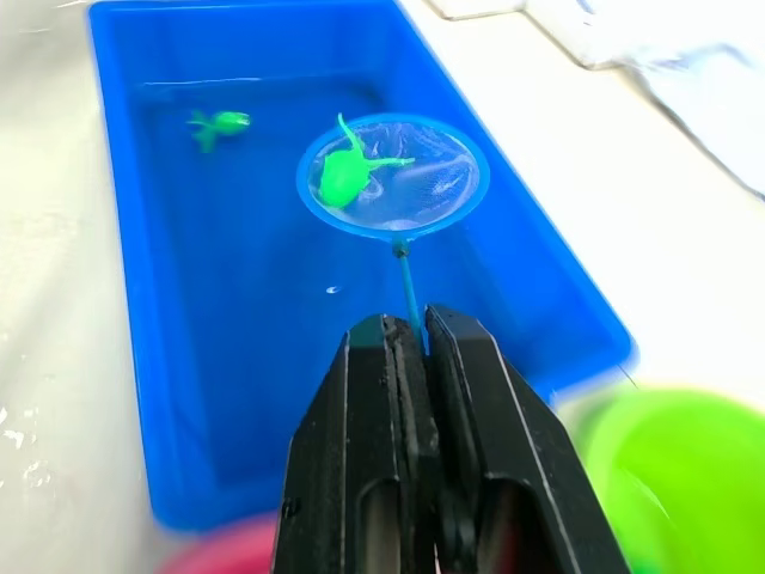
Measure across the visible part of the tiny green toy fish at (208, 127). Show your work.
Physical size ≈ 3.1 cm
Opposite edges: (193, 137), (234, 111)
Apparent size = √((234 - 193)² + (137 - 111)²) = 49 px
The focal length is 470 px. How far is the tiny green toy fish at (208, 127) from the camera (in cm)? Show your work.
Depth = focal length · physical size / apparent size = 470 · 3.1 / 49 = 29.7 cm
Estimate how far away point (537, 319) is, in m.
0.238
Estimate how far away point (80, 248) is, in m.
0.270
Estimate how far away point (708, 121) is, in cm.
45.6
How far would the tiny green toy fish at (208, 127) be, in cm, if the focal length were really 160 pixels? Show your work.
Depth = focal length · physical size / apparent size = 160 · 3.1 / 49 = 10.1 cm
